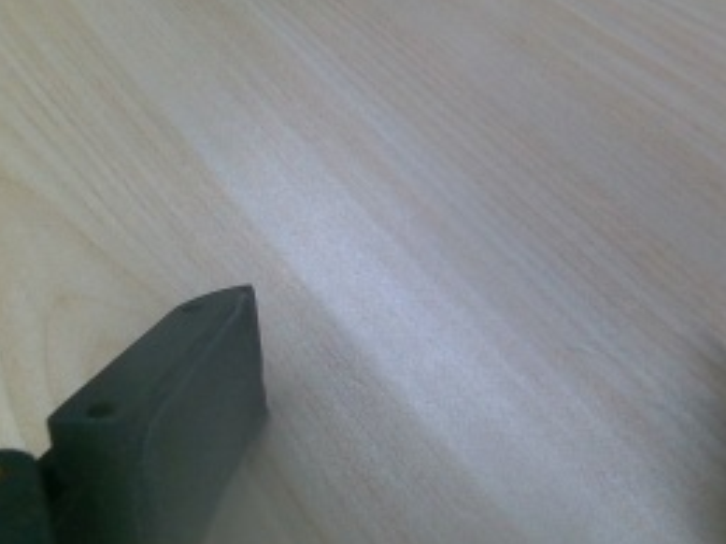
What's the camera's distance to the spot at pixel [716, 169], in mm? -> 117 mm
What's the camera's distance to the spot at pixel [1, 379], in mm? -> 115 mm
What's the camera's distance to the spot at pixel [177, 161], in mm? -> 136 mm
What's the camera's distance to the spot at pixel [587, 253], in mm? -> 112 mm
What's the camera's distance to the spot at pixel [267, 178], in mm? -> 130 mm
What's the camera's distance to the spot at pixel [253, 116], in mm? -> 140 mm
